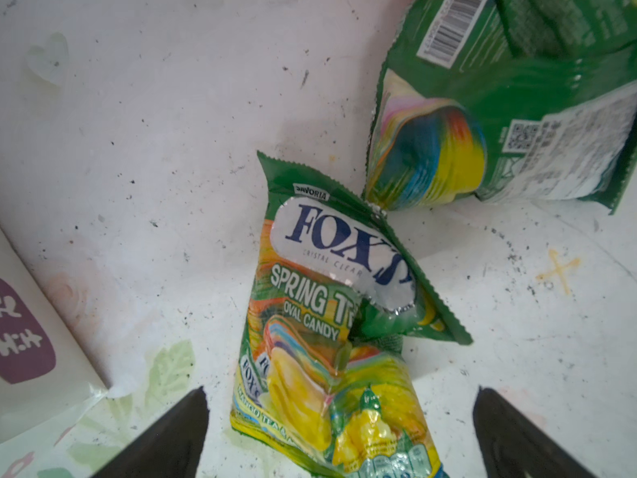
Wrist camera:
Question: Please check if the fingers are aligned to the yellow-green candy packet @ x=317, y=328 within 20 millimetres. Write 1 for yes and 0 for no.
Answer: 1

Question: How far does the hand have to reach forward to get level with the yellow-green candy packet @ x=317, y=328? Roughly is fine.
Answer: 33 millimetres.

